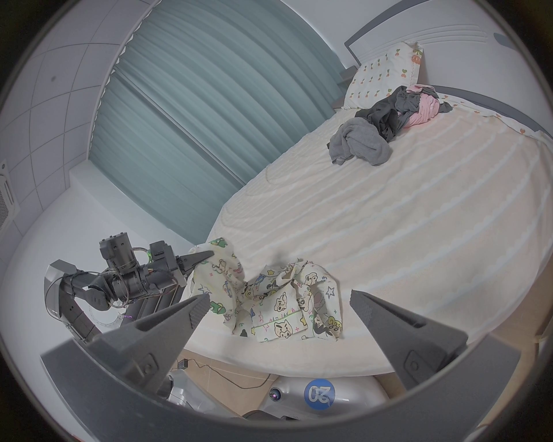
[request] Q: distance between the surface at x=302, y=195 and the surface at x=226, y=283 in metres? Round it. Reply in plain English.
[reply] The estimated distance from the surface at x=226, y=283 to the surface at x=302, y=195 is 0.4 m.
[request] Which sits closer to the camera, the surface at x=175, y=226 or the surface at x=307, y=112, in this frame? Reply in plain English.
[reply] Of the surface at x=175, y=226 and the surface at x=307, y=112, the lower depth value goes to the surface at x=307, y=112.
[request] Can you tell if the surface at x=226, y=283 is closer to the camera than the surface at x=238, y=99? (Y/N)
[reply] Y.
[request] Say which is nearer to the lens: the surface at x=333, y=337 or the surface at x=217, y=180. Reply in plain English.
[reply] The surface at x=333, y=337 and the surface at x=217, y=180 differ in depth, and the closer of them is the surface at x=333, y=337.
